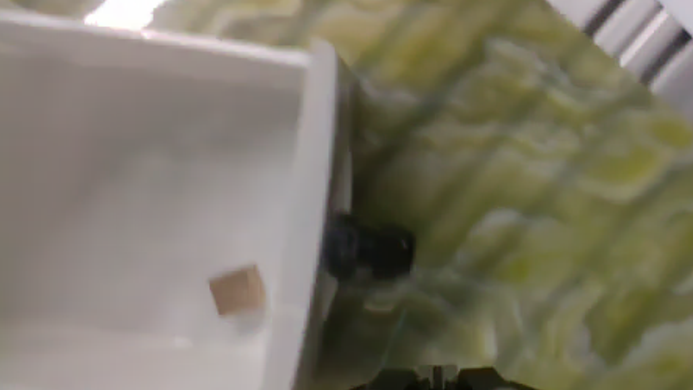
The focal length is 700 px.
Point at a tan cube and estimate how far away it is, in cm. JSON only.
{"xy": [235, 292], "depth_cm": 37.1}
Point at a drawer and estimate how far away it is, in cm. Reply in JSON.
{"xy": [41, 362], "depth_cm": 32.9}
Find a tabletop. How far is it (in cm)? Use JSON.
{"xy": [604, 268], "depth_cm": 37.3}
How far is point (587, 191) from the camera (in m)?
0.374
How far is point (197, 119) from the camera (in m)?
0.375
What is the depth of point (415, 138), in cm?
37.5
